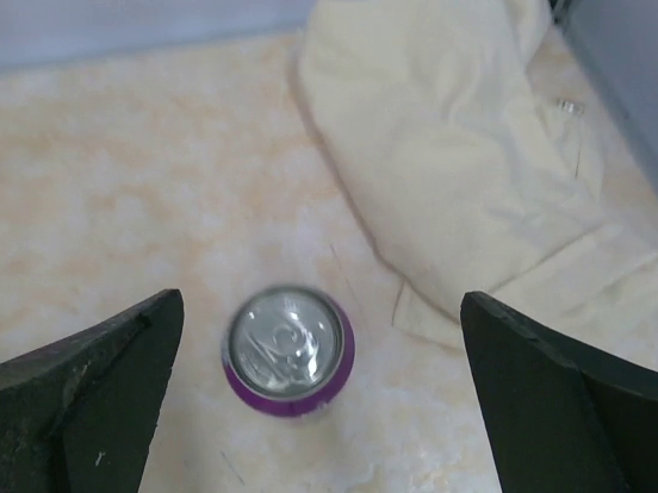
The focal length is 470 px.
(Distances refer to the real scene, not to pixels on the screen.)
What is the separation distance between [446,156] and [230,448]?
0.247 meters

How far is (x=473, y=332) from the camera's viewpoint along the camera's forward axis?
0.459 feet

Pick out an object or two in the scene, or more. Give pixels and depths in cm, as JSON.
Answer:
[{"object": "beverage", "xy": [289, 349], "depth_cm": 21.4}]

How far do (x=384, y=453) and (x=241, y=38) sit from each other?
387 millimetres

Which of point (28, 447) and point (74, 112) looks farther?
point (74, 112)

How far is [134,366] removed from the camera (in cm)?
11.6

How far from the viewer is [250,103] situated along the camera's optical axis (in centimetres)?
41.6

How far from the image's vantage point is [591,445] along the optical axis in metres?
0.079

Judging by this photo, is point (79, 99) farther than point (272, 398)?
Yes

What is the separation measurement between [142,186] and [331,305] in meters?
0.232

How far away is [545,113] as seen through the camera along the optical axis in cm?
38.6

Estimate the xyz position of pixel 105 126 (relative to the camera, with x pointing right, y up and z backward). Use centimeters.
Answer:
(-19.3, 10.4, -40.3)

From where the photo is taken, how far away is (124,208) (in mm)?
370

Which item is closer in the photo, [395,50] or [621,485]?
[621,485]

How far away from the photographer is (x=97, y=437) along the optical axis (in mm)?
98

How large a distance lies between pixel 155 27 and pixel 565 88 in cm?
39.7

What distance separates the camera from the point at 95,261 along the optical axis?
0.351m

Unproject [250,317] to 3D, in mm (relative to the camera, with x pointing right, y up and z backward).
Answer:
(-36, -33, -219)
